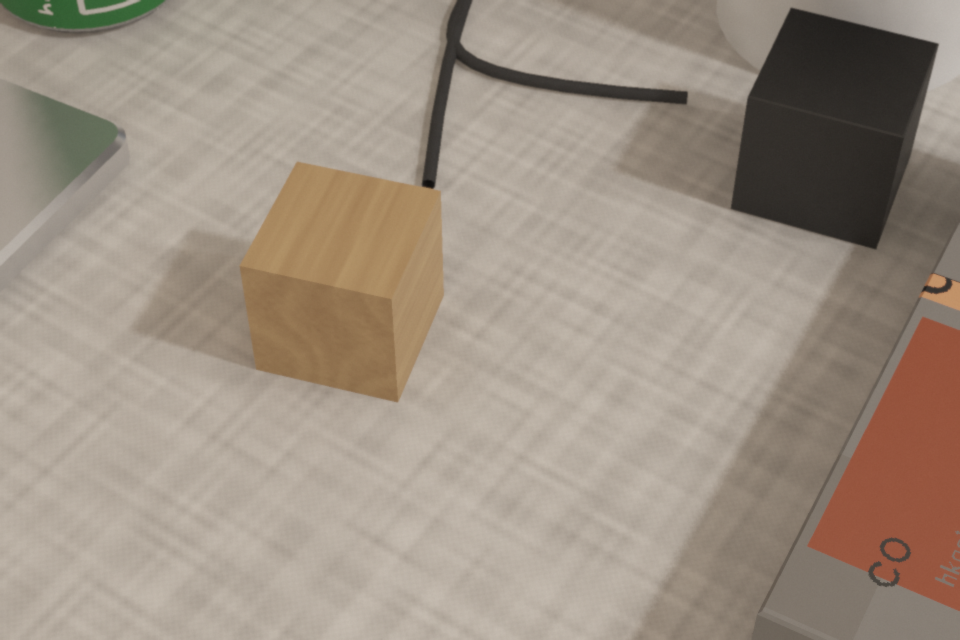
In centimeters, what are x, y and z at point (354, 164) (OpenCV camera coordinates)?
(-3.8, -4.7, 50.3)

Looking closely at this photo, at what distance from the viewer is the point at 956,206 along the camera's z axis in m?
0.490

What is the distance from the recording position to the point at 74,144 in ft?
1.614

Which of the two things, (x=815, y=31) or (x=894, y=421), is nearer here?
(x=894, y=421)

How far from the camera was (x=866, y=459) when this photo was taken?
1.259ft

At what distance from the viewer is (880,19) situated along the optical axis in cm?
49.9

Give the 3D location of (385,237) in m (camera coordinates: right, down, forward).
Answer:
(-0.024, -0.021, 0.425)

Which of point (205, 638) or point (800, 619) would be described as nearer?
point (800, 619)

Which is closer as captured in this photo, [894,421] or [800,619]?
[800,619]

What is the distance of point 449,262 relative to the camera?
1.560ft

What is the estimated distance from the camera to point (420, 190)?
437 mm

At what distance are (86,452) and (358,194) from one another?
0.097 m

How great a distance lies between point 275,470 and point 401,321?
0.050 m

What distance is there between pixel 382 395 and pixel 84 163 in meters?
0.121

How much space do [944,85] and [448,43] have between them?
0.159m

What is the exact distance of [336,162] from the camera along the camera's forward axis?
504mm

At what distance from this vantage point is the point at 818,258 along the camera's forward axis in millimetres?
476
